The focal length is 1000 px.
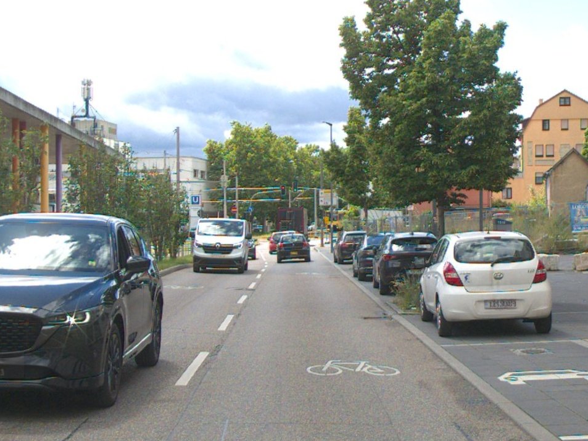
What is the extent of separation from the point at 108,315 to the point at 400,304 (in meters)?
12.1

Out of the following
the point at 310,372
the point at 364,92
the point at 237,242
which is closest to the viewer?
the point at 310,372

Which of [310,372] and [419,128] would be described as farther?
[419,128]

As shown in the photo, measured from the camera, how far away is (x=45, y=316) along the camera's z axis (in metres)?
8.50

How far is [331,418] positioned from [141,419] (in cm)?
159

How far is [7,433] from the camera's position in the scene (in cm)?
775

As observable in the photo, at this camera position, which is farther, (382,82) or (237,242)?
(237,242)

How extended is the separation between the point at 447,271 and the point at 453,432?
23.1ft

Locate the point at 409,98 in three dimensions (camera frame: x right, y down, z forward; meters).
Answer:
(2.24, -2.26, 19.25)

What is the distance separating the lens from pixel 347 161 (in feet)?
128

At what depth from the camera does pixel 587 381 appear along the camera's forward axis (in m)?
10.1

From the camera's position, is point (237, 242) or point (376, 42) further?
point (237, 242)

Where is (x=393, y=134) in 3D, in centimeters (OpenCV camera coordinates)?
(208, -171, 2073)

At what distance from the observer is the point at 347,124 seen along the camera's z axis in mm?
39026

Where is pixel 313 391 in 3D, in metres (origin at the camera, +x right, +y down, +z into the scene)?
(0.19, 1.61, 9.77)

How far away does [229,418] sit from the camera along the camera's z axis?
27.7 ft

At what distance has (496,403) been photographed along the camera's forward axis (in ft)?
30.1

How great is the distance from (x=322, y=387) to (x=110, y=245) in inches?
111

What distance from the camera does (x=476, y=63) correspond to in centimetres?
1855

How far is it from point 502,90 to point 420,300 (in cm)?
424

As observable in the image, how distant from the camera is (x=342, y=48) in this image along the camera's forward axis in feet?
65.3

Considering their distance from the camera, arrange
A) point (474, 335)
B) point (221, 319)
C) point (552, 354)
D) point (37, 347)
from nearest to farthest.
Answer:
point (37, 347) → point (552, 354) → point (474, 335) → point (221, 319)

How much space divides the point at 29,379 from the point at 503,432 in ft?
13.0
